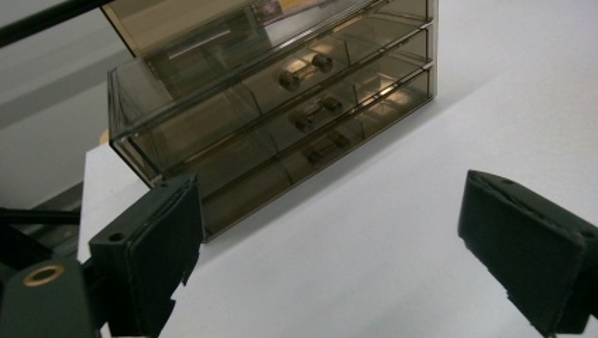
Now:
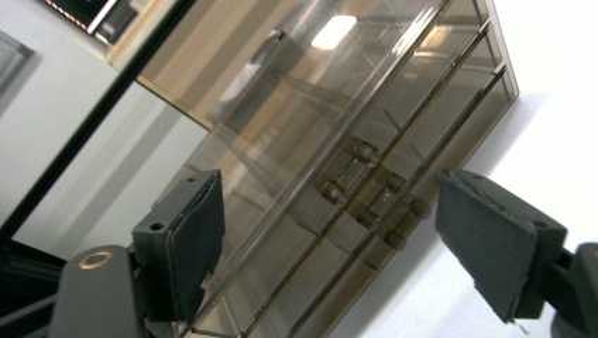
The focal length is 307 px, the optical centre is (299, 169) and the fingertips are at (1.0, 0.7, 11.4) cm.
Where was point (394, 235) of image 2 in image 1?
[316, 156]
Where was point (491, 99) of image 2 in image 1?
[414, 89]
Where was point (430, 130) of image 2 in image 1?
[369, 83]
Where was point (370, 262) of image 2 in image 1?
[290, 175]
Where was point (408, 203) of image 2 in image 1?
[333, 138]
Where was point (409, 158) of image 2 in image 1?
[349, 96]
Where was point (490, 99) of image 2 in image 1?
[415, 88]
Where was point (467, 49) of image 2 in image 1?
[409, 36]
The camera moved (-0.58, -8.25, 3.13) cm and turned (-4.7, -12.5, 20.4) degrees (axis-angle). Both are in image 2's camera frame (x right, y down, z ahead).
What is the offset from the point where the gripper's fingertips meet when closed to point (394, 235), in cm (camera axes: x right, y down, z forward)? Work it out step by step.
Match in image 1: (316, 156)
Lens distortion: small
With the camera's turn undone = (316, 156) rotated by (4.7, 12.5, -20.4) degrees = (374, 113)
Shift in y = 113 - 235 = -122 px
Pixels from centre = 113 - 169 = -56 px
Depth = (focal length * move down - pixels from centre * move ahead) / shift = (307 * (-8.25) - (-56) * 3.13) / (-122) = (-2532.75 - (-175.28)) / (-122) = -2357.47 / (-122) = 19.3 cm
Right of the camera = (x - centre x) * depth / focal length = (394 - 299) * 19.3 / 307 = 6.0 cm
Down from the camera = (y - centre y) * depth / focal length = (235 - 169) * 19.3 / 307 = 4.1 cm
Offset = (right, down, depth) - fingertips = (6.0, 4.1, 19.3) - (1.0, 0.7, 11.4) = (5.0, 3.4, 7.9) cm
Between the fingers? no
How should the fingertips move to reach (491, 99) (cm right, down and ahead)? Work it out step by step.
Match in image 1: (414, 89)
Lens distortion: small
With the camera's turn undone = (414, 89) rotated by (4.7, 12.5, -20.4) degrees = (455, -1)
Shift in y = -1 - 99 = -100 px
Pixels from centre = -1 - 169 = -170 px
Depth = (focal length * move down - pixels from centre * move ahead) / shift = (307 * (-8.25) - (-170) * 3.13) / (-100) = (-2532.75 - (-532.1)) / (-100) = -2000.65 / (-100) = 20.0 cm
Right of the camera = (x - centre x) * depth / focal length = (491 - 299) * 20.0 / 307 = 12.5 cm
Down from the camera = (y - centre y) * depth / focal length = (99 - 169) * 20.0 / 307 = -4.6 cm
Offset = (right, down, depth) - fingertips = (12.5, -4.6, 20.0) - (1.0, 0.7, 11.4) = (11.5, -5.3, 8.6) cm
Between the fingers? no
